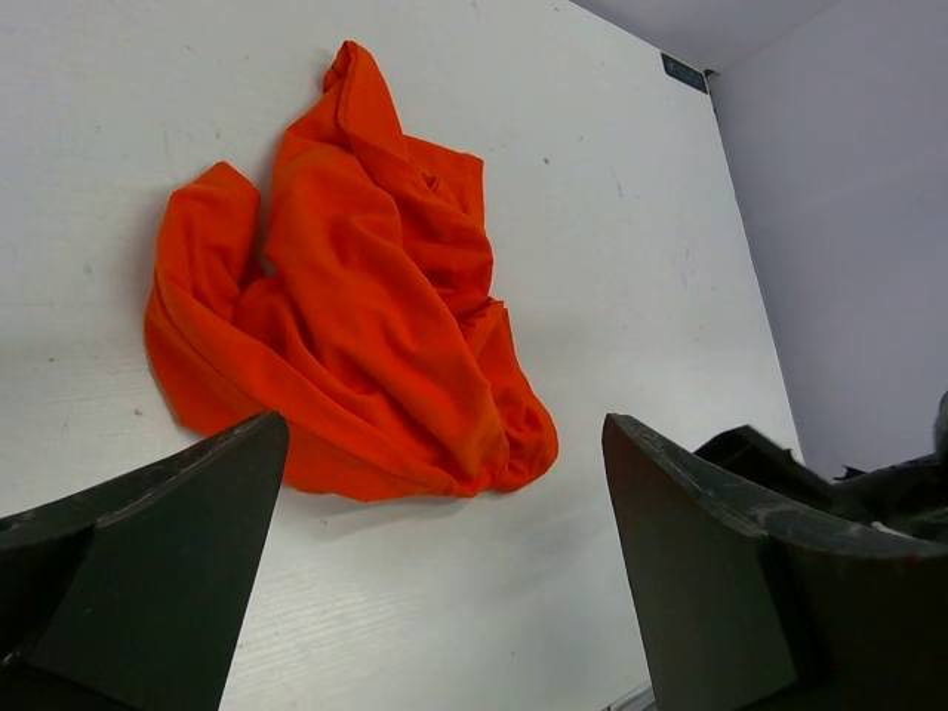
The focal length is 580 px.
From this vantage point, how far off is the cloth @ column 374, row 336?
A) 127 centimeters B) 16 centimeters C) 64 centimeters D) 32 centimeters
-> D
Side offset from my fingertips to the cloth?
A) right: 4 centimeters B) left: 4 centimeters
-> B
